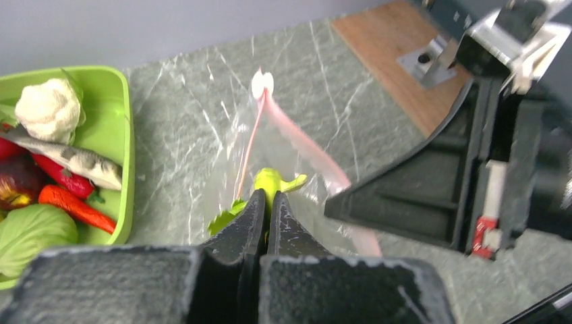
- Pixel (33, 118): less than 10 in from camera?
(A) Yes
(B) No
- (B)
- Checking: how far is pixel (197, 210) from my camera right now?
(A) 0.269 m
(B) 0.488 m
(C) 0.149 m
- (B)
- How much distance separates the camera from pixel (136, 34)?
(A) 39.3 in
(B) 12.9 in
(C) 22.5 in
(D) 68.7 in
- (C)
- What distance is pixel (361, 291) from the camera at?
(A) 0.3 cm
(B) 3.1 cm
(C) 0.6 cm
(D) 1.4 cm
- (B)
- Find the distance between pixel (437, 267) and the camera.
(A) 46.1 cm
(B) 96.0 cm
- (A)
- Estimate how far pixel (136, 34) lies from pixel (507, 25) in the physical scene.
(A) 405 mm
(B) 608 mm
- (B)
